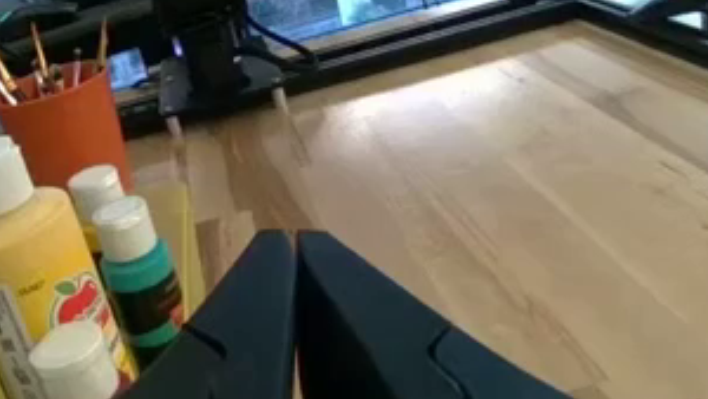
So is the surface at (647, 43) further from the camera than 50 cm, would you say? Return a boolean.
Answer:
true
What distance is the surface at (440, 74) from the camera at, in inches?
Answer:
Estimated at 28.7 in.
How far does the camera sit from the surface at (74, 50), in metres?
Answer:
Approximately 1.007 m.
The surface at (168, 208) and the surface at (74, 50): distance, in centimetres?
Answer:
I'd say 55.0 cm.
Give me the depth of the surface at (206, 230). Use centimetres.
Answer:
Its depth is about 53.7 cm.
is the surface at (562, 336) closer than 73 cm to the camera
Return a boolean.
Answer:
true
